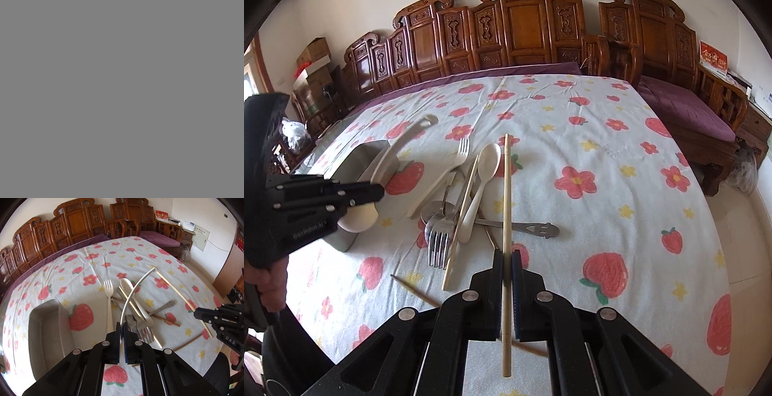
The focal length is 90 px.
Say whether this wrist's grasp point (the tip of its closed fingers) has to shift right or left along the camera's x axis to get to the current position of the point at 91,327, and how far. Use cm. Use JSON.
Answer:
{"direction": "left", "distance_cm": 7.3}

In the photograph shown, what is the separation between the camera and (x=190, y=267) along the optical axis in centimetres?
121.0

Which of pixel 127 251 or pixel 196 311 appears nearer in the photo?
pixel 196 311

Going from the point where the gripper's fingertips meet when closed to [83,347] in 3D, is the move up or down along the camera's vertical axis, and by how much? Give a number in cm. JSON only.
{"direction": "down", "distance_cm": 6.9}

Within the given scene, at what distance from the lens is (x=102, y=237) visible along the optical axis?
2.816ft

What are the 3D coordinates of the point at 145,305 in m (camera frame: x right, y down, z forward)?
(0.062, 0.010, 0.241)

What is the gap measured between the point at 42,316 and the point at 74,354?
25.6cm

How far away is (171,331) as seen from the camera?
0.196 metres

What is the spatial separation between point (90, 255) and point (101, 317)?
34.1cm

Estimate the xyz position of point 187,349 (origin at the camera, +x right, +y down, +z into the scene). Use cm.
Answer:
(16.1, 11.8, 16.5)

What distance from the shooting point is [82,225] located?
774 millimetres

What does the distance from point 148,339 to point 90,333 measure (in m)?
0.134

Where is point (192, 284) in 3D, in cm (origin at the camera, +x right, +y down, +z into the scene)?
(27.6, -6.8, 28.7)

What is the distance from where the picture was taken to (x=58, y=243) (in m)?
0.776

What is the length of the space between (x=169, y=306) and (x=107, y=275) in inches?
8.82

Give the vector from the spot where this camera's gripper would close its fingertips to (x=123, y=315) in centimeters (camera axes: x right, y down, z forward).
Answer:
(0.3, -1.3, 1.2)

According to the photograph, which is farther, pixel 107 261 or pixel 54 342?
pixel 107 261

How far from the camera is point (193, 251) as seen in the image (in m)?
1.143

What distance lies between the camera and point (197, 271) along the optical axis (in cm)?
116.7

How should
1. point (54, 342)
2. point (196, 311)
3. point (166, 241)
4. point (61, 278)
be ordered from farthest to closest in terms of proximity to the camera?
point (166, 241) > point (61, 278) > point (54, 342) > point (196, 311)

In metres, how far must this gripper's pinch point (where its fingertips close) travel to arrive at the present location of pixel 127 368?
0.106

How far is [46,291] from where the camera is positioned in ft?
0.947

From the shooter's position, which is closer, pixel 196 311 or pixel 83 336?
pixel 196 311

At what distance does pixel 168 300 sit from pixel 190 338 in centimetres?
12.8

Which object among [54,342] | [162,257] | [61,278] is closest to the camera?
[54,342]

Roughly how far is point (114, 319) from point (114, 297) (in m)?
0.066

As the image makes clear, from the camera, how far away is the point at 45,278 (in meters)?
0.337
